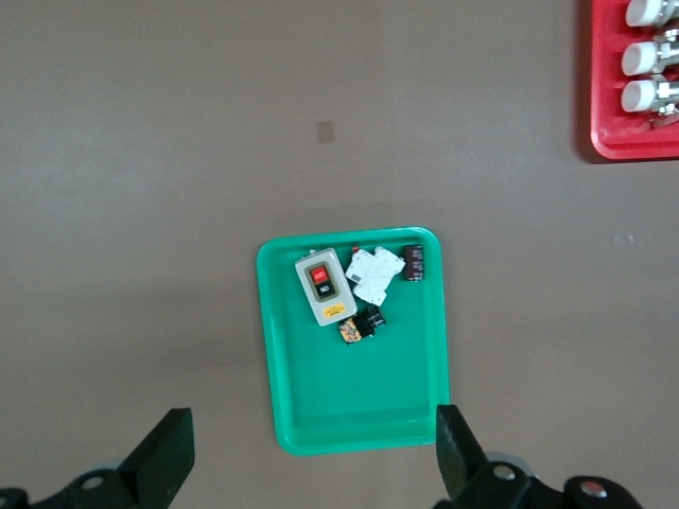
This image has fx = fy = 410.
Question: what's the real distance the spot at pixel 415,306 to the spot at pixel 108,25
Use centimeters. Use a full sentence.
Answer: The distance from the spot at pixel 415,306 to the spot at pixel 108,25 is 58.8 cm.

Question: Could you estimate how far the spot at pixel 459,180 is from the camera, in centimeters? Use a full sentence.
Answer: Seen from the camera, the spot at pixel 459,180 lies at a depth of 60.0 cm.

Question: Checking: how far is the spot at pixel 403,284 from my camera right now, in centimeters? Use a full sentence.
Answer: The depth of the spot at pixel 403,284 is 61.4 cm.

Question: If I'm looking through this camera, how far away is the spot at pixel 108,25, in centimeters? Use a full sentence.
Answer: The spot at pixel 108,25 appears at a camera distance of 56.3 cm.

